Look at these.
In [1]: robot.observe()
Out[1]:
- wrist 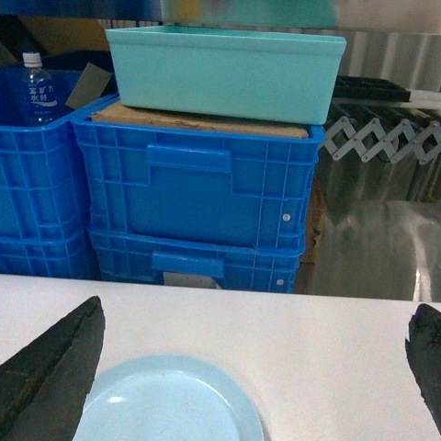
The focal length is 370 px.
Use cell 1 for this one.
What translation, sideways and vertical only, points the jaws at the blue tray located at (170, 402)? Needs 62 millimeters left and 253 millimeters down to point at the blue tray located at (170, 402).
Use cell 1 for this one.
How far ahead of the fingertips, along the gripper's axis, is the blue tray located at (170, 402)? Roughly 145 millimeters.
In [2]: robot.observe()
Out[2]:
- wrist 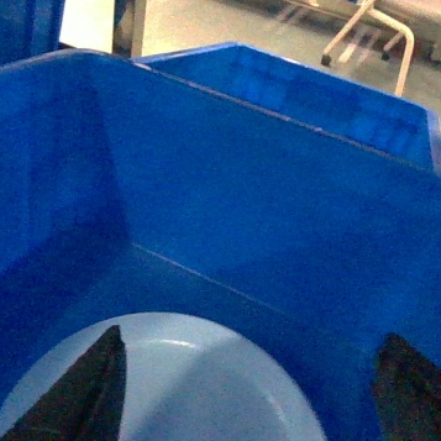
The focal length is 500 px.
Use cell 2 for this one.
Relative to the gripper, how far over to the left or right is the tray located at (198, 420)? Maybe 15 millimeters left.
